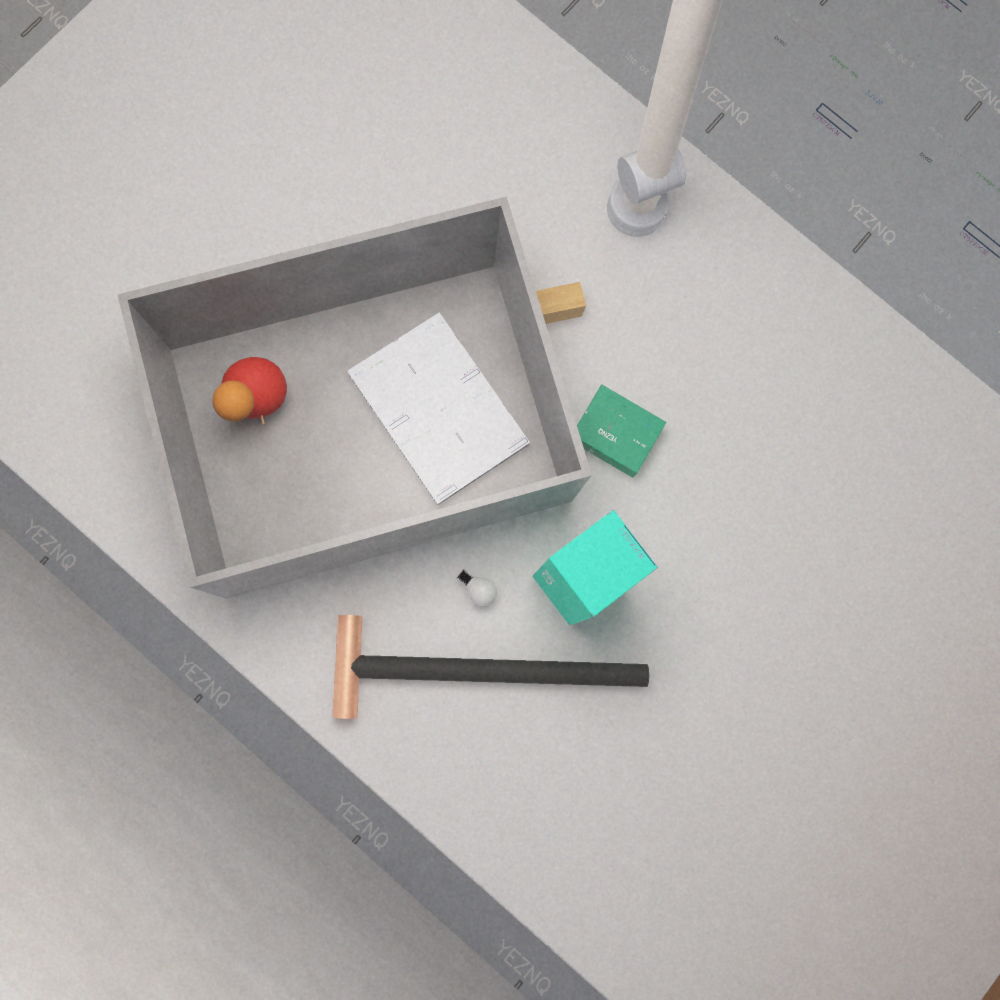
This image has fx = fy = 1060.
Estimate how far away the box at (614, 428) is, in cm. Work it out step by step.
True size ~ 8.3 cm
Edge pixels: (585, 412), (649, 449)
Size in the image = sqrt((649 - 585)**2 + (449 - 412)**2) = 74 px
Depth = focal length * true size / size in the image = 1060 * 8.3 / 74 = 118.9 cm
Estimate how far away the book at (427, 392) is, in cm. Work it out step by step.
True size ~ 18.3 cm
Edge pixels: (394, 342), (483, 474)
Size in the image = sqrt((483 - 394)**2 + (474 - 342)**2) = 159 px
Depth = focal length * true size / size in the image = 1060 * 18.3 / 159 = 122.0 cm
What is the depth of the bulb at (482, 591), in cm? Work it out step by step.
True size ~ 4.4 cm
Edge pixels: (460, 580), (495, 598)
Size in the image = sqrt((495 - 460)**2 + (598 - 580)**2) = 39 px
Depth = focal length * true size / size in the image = 1060 * 4.4 / 39 = 119.6 cm
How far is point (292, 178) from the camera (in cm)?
125.2
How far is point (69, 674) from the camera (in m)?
1.493
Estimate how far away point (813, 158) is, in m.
2.218
